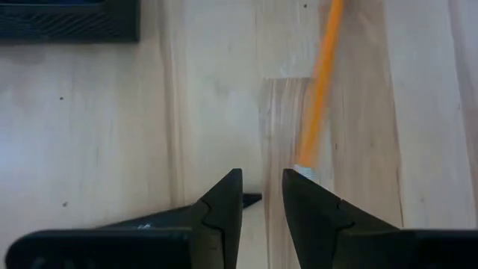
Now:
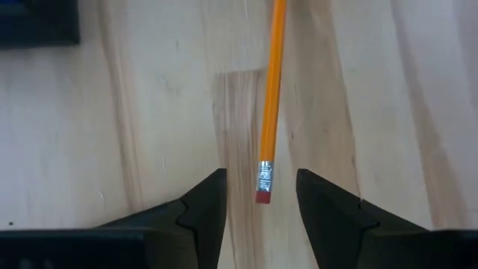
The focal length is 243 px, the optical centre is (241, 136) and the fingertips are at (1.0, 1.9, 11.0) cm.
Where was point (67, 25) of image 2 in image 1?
[130, 23]
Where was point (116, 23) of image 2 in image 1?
[174, 23]
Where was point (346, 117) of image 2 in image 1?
[393, 131]
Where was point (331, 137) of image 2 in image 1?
[376, 150]
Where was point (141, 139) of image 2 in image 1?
[188, 138]
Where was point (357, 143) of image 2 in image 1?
[403, 158]
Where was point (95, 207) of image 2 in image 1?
[140, 198]
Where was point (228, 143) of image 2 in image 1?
[272, 148]
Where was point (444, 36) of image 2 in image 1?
out of view
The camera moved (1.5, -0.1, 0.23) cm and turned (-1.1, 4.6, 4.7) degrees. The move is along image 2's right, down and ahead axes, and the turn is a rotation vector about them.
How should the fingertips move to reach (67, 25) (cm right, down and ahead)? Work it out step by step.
In image 1: (130, 23)
Lens distortion: small
With the camera's turn undone = (130, 23) rotated by (1.1, -4.6, -4.7) degrees = (95, 23)
Disparity in x = 95 - 67 = 28 px
Pixels from centre = 95 - 241 = -146 px
Depth = (focal length · move right - pixels from centre · move ahead) / disparity = (243 · 1.5 - (-146) · 0.23) / 28 = (364.5 - (-33.58)) / 28 = 398.08 / 28 = 14.2 cm
Right of the camera ≈ -10.3 cm
Down from the camera ≈ -6.6 cm
From the fingertips = (right, down, depth) - fingertips = (-10.3, -6.6, 14.2) - (1.0, 1.9, 11.0) = (-11.3, -8.5, 3.2) cm
Between the fingers? no
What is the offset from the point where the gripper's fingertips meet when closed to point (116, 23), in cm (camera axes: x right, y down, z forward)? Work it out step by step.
In image 1: (174, 23)
Lens distortion: small
With the camera's turn undone = (174, 23) rotated by (1.1, -4.6, -4.7) degrees = (142, 21)
Disparity in x = 142 - 116 = 26 px
Pixels from centre = 142 - 241 = -99 px
Depth = (focal length · move right - pixels from centre · move ahead) / disparity = (243 · 1.5 - (-99) · 0.23) / 26 = (364.5 - (-22.77)) / 26 = 387.27 / 26 = 14.9 cm
Right of the camera = (x - centre x) · depth / focal length = (116 - 241) · 14.9 / 243 = -7.7 cm
Down from the camera = (y - centre y) · depth / focal length = (23 - 136) · 14.9 / 243 = -6.9 cm
From the fingertips = (right, down, depth) - fingertips = (-7.7, -6.9, 14.9) - (1.0, 1.9, 11.0) = (-8.7, -8.8, 3.9) cm
Between the fingers? no
